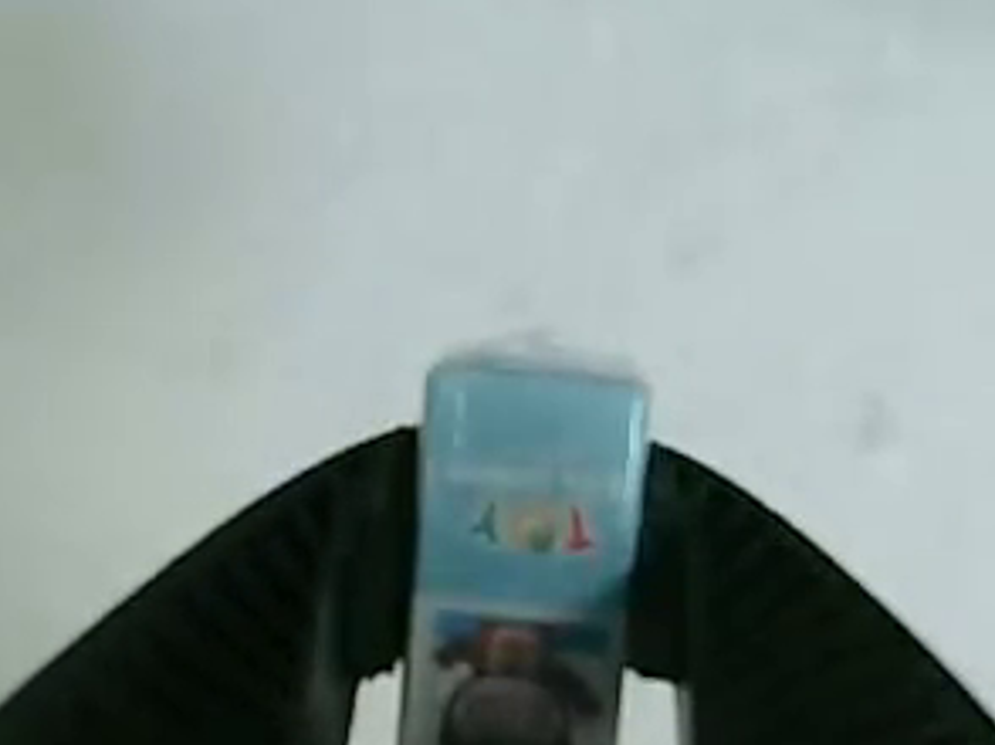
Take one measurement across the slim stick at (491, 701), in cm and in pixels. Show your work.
Real size ≈ 1.8 cm
Opposite edges: (404, 694), (617, 711)
Size in the image = √((617 - 404)² + (711 - 694)²) = 214 px
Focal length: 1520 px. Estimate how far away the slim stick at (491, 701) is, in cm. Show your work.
Distance = focal length × real size / size in the image = 1520 × 1.8 / 214 = 12.8 cm
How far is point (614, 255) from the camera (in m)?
0.320
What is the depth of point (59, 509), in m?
0.294
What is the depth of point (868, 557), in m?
0.307
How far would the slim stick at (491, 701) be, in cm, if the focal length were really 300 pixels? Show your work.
Distance = focal length × real size / size in the image = 300 × 1.8 / 214 = 2.5 cm
